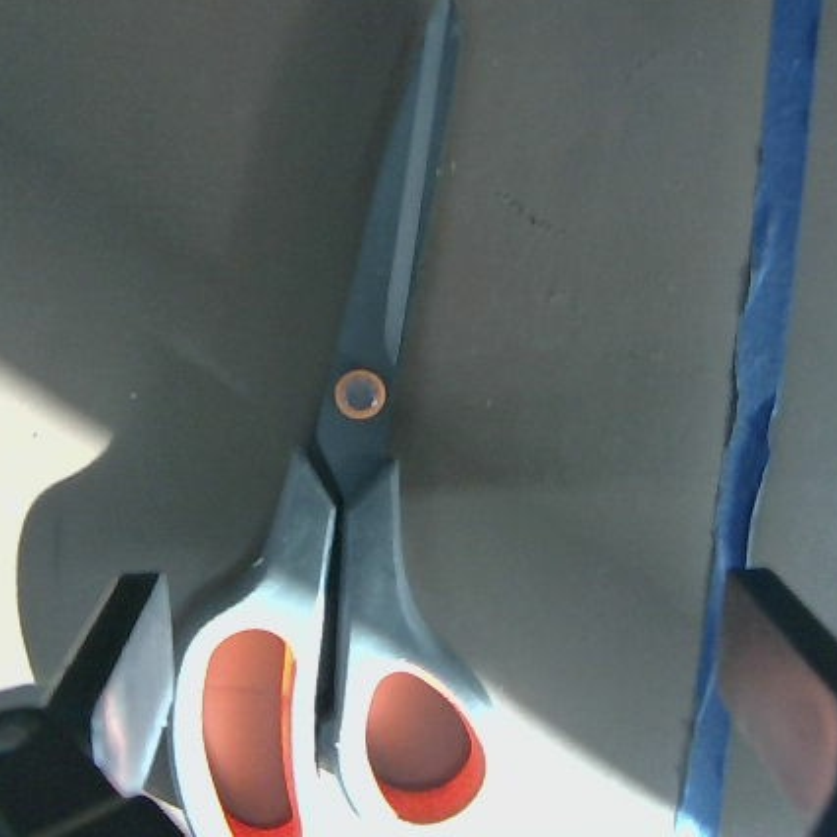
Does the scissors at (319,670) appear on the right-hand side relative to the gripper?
No.
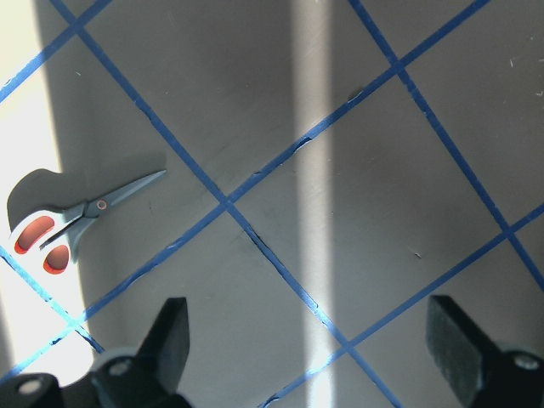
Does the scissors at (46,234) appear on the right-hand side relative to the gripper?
No.
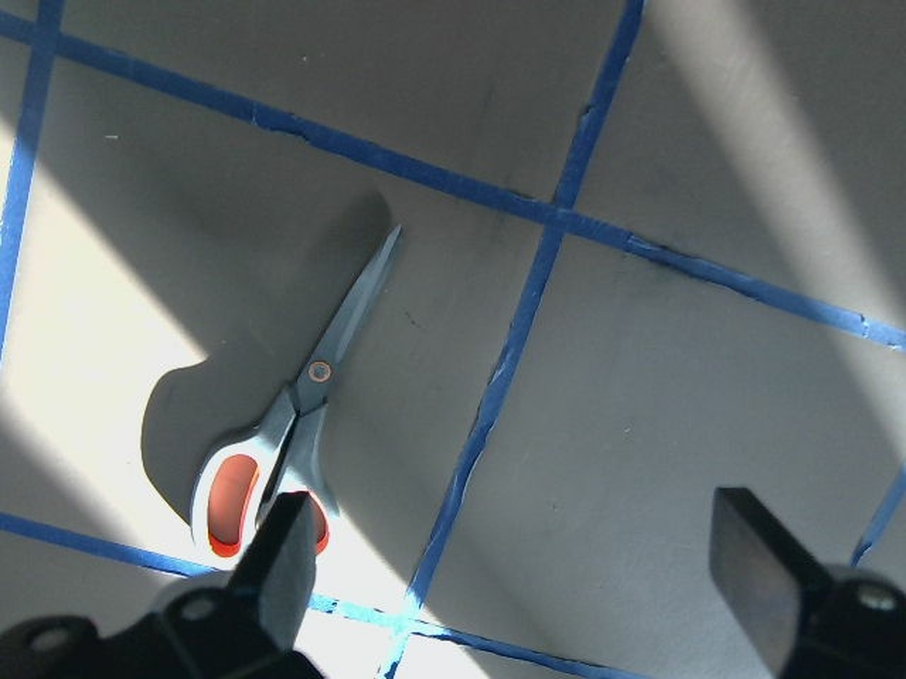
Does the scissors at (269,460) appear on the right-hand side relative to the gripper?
No.
